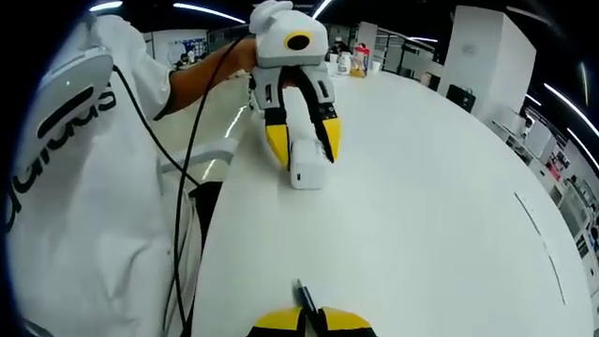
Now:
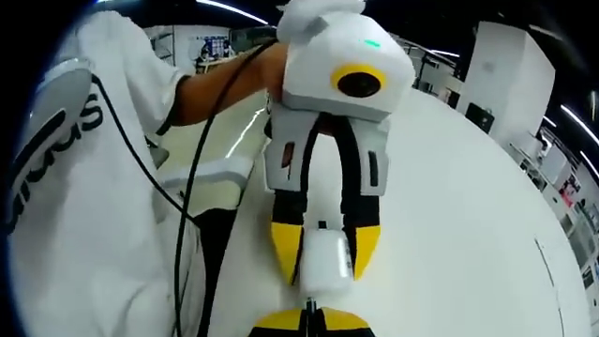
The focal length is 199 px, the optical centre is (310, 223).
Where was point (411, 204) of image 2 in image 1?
[379, 155]
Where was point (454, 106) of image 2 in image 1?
[435, 89]
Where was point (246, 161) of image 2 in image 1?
[232, 141]
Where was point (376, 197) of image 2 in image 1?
moved
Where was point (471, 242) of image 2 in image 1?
[440, 185]
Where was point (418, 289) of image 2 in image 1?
[388, 212]
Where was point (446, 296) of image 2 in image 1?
[417, 220]
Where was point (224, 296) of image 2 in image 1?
[219, 222]
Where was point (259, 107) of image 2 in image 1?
[242, 104]
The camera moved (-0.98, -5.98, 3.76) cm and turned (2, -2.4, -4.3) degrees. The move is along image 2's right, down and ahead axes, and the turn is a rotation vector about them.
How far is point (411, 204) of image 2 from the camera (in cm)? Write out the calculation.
In image 1: (379, 155)
Lens distortion: too large to triangulate
Depth by eye ≈ 23.5 cm
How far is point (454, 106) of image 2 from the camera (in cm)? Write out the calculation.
In image 1: (435, 89)
Lens distortion: too large to triangulate
Depth by eye ≈ 232.5 cm
